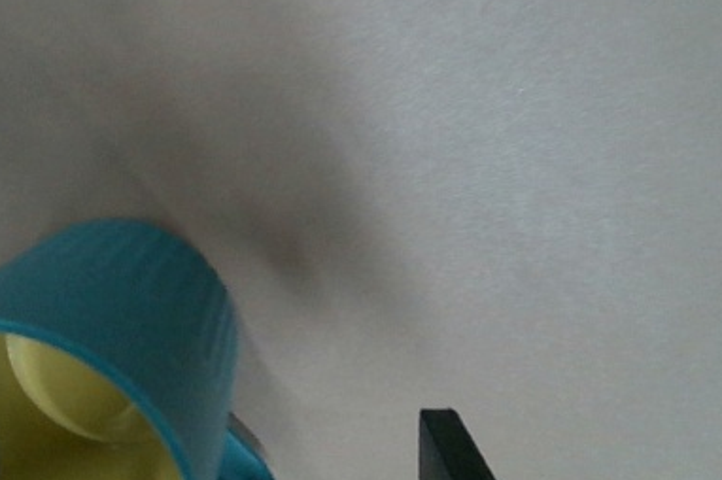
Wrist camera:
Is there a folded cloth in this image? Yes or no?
no
